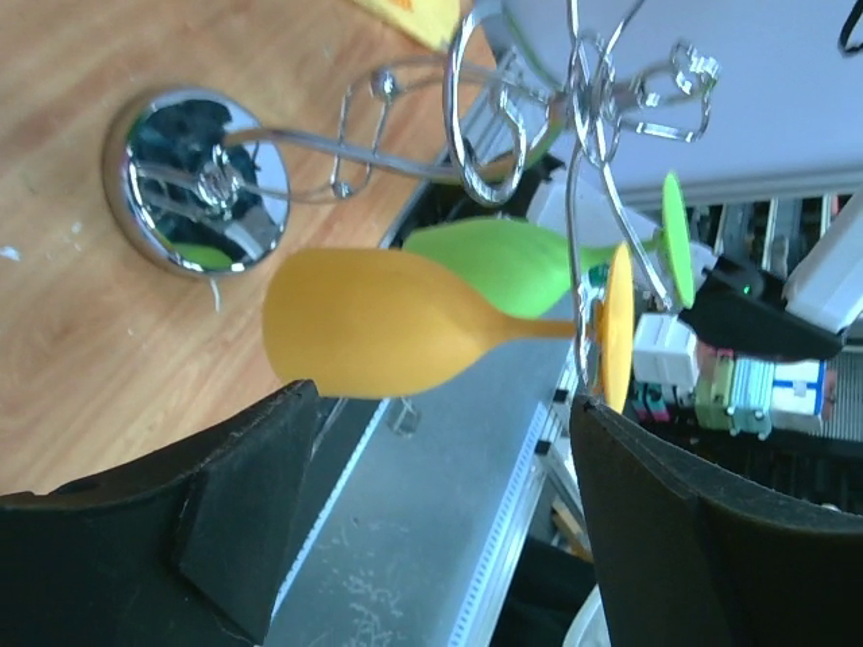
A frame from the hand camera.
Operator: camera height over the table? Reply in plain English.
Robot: The lens's height over the table is 16.0 inches.
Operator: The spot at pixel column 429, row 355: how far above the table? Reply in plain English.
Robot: The spot at pixel column 429, row 355 is 10.2 inches above the table.
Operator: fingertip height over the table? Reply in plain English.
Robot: The fingertips are 12.5 inches off the table.
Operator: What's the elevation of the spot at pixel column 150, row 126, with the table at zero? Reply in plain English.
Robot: Relative to the table, the height of the spot at pixel column 150, row 126 is 0.9 inches.
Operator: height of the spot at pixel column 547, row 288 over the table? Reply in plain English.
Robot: Relative to the table, the height of the spot at pixel column 547, row 288 is 10.6 inches.
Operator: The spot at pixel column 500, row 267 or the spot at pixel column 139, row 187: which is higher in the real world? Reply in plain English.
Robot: The one that's higher is the spot at pixel column 500, row 267.
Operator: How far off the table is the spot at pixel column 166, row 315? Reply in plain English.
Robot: The spot at pixel column 166, row 315 is 0.0 inches above the table.
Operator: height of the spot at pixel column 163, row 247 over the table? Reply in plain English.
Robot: The spot at pixel column 163, row 247 is 0.7 inches above the table.
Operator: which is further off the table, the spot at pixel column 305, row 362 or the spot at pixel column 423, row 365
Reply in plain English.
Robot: Of the spot at pixel column 305, row 362 and the spot at pixel column 423, row 365, the spot at pixel column 423, row 365 is higher.
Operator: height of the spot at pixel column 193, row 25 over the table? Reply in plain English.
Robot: The spot at pixel column 193, row 25 is 0.0 inches above the table.
